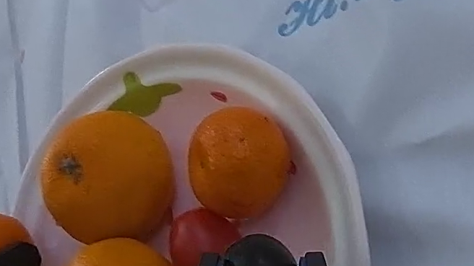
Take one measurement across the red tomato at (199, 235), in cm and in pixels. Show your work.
Physical size: about 2.8 cm
Endpoints: (172, 263), (220, 215)
Size in the image = sqrt((220 - 172)^2 + (263 - 215)^2) = 68 px
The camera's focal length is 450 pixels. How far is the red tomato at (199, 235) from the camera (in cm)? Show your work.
Distance = focal length * physical size / size in the image = 450 * 2.8 / 68 = 18.5 cm
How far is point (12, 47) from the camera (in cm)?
29.3
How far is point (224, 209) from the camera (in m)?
0.171
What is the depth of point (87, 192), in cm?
17.5
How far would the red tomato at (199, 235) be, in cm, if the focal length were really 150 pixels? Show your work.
Distance = focal length * physical size / size in the image = 150 * 2.8 / 68 = 6.2 cm
